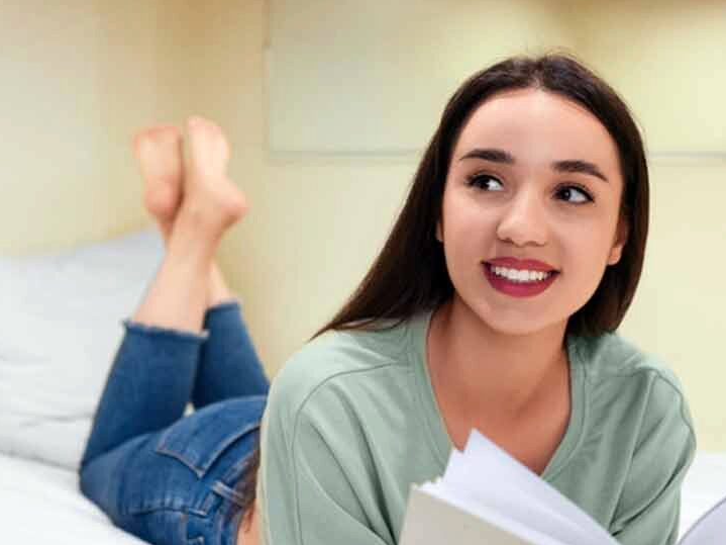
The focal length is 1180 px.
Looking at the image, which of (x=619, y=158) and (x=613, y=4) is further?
(x=613, y=4)

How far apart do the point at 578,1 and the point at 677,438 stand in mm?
1599

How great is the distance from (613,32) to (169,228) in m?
1.05

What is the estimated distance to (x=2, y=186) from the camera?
9.54 feet

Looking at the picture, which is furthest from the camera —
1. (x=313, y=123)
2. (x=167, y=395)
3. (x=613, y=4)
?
(x=313, y=123)

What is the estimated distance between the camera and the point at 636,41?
2.54 metres

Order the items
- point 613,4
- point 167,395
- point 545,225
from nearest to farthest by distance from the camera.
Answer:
point 545,225, point 167,395, point 613,4

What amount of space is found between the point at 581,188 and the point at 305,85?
6.80 ft

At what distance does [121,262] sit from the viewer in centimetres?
280

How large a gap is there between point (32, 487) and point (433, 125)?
4.33ft

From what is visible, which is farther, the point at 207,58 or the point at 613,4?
the point at 207,58

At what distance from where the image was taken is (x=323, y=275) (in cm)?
309

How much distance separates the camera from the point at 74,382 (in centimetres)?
238

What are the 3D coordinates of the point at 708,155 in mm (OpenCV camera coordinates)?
(716, -243, 2450)

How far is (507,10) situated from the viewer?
277 cm

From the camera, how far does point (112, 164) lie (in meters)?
3.21

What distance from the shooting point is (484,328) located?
1.20m

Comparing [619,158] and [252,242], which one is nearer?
[619,158]

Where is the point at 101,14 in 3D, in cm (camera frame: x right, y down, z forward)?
(-69, -68, 312)

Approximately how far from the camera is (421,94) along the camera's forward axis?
2887mm

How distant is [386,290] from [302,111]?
75.2 inches

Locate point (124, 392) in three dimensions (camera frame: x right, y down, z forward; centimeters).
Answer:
(-42, 21, 207)

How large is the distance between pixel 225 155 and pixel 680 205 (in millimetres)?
966
